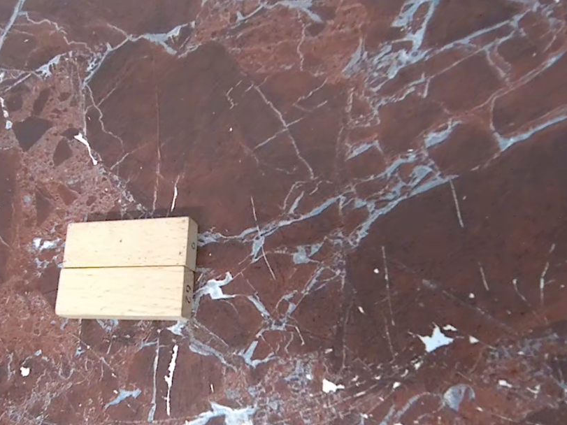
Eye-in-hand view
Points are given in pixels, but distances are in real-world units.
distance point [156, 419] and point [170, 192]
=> 0.116 m.
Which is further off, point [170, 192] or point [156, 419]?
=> Point [170, 192].
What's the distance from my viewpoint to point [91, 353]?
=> 0.244 m.
